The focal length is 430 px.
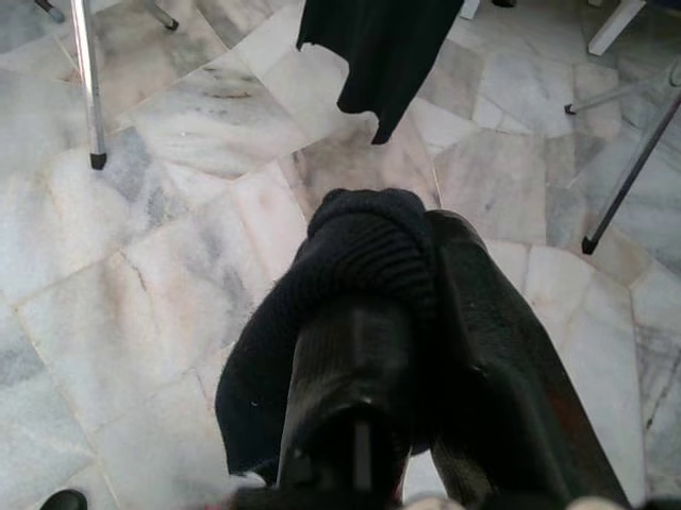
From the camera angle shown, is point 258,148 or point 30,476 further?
point 258,148

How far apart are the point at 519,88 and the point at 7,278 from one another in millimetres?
1207

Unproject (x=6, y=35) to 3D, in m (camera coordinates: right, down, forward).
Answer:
(-0.762, -0.484, 0.973)

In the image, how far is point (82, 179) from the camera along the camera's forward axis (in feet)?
2.809

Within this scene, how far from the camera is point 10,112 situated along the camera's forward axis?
897 mm

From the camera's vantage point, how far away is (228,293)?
801 millimetres

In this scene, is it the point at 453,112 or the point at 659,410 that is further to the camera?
the point at 453,112

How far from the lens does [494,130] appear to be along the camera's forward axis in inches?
41.01

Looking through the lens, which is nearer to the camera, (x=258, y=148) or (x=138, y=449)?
(x=138, y=449)

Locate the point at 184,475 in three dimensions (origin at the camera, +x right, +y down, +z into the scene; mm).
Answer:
(-250, 358, 675)

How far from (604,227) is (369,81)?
58.0 centimetres

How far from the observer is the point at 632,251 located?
3.128ft

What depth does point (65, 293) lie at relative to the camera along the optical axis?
2.500 feet

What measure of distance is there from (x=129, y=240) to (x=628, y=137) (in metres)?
1.194

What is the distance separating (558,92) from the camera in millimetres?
1122

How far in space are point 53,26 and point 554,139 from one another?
1.226 meters

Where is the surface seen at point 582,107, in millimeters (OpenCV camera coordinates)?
(610, -360, 1090)

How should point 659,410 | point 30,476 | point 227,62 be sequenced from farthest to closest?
1. point 227,62
2. point 659,410
3. point 30,476

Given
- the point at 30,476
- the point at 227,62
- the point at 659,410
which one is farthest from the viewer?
the point at 227,62

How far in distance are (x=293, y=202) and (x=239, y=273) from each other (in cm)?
18.6

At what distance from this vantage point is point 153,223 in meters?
0.836

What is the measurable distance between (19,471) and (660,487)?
1071mm

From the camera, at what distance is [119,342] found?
2.436ft
